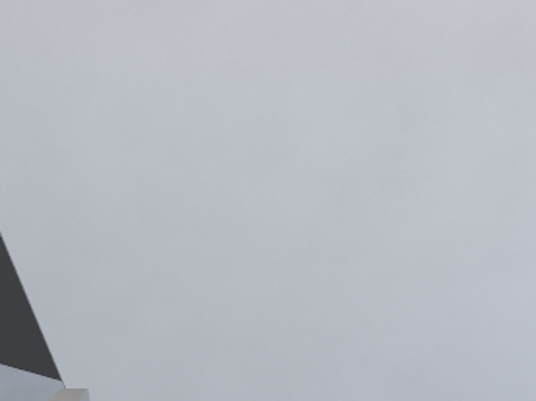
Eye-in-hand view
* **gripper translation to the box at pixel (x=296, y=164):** left by 0 centimetres / up by 2 centimetres / forward by 7 centimetres
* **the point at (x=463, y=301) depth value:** 21 centimetres
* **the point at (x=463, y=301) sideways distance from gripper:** right by 5 centimetres
